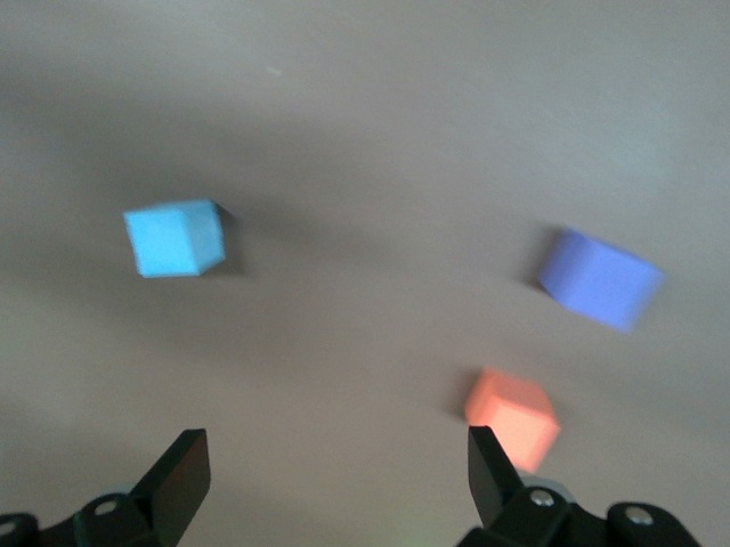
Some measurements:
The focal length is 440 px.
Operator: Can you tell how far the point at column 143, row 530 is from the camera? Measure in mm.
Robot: ~94 mm
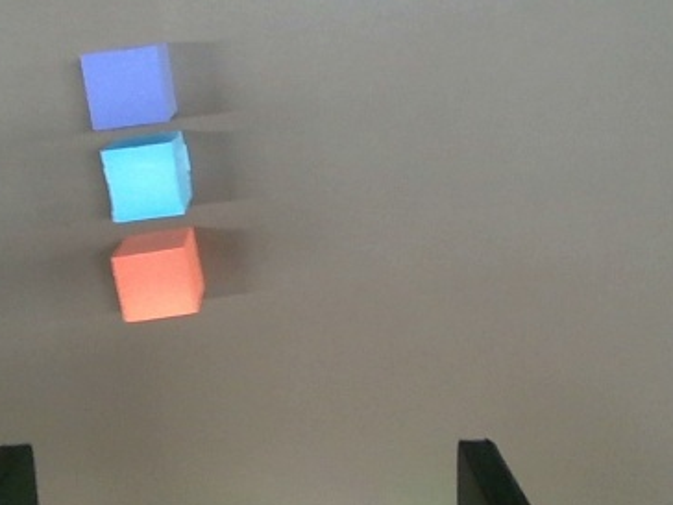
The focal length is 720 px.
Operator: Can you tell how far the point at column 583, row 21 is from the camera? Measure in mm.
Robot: ~605 mm
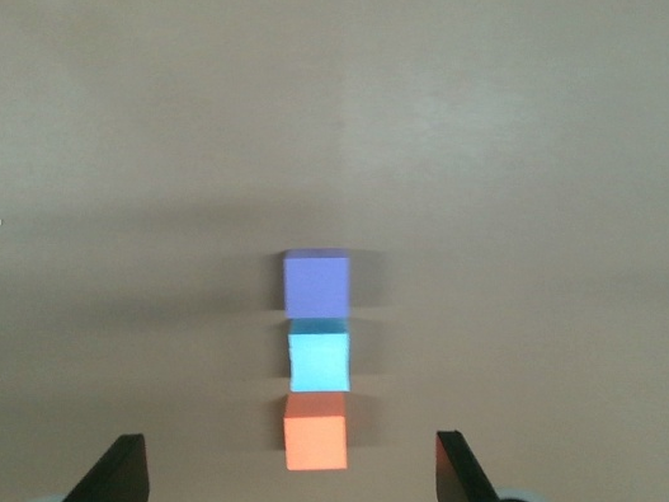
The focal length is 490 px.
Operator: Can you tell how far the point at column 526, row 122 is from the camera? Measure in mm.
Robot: ~504 mm
